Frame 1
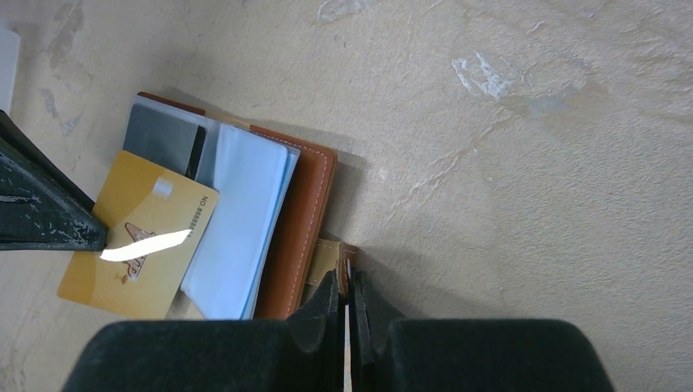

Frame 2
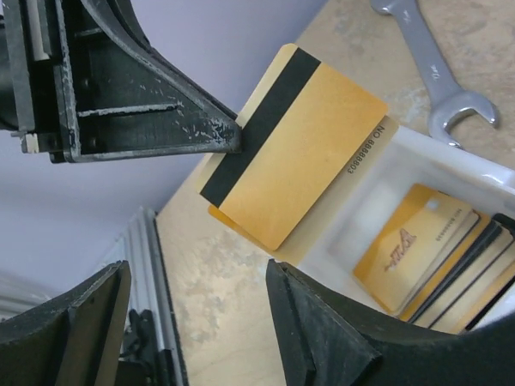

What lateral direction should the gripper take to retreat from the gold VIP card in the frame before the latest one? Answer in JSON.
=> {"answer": "right"}
